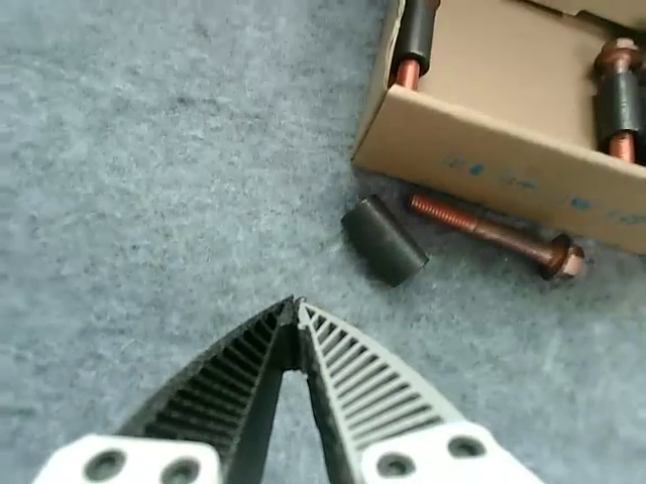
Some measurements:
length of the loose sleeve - 3.4 centimetres
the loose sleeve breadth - 2.0 centimetres
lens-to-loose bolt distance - 18.9 centimetres
